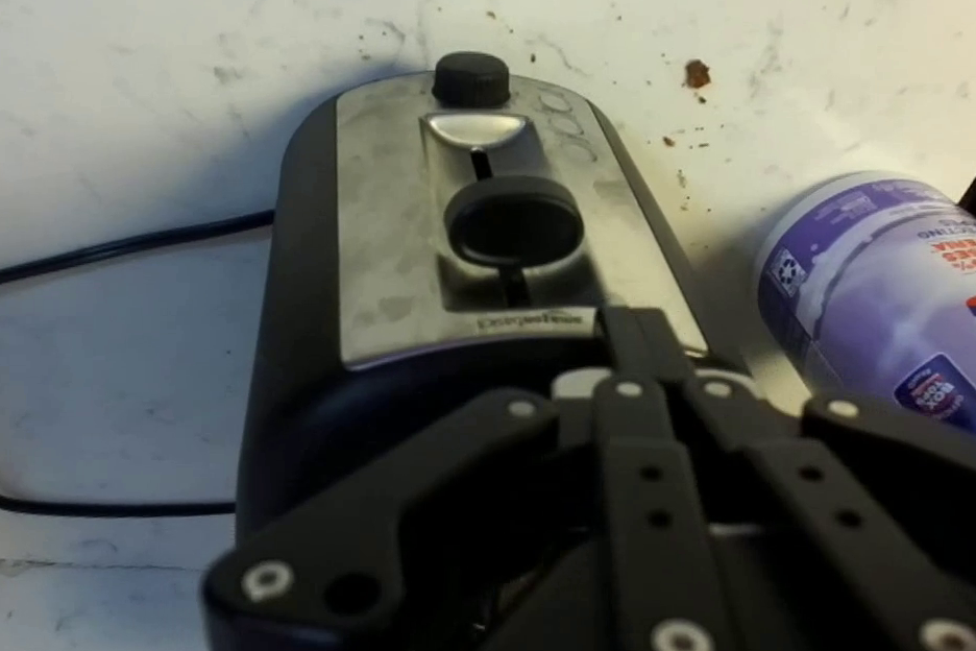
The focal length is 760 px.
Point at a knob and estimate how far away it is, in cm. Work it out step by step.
Pixel: (471, 80)
Edges: (434, 80), (509, 80)
Size in pixels = 509 - 434 = 75 px
Actual size ≈ 2.8 cm
Depth = focal length × actual size / size in pixels = 760 × 2.8 / 75 = 28.4 cm
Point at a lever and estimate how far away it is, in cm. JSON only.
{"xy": [514, 224], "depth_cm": 20.6}
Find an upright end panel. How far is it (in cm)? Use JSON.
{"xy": [388, 228], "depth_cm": 22.6}
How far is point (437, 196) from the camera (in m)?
0.241
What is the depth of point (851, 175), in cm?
38.1
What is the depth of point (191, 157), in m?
0.326
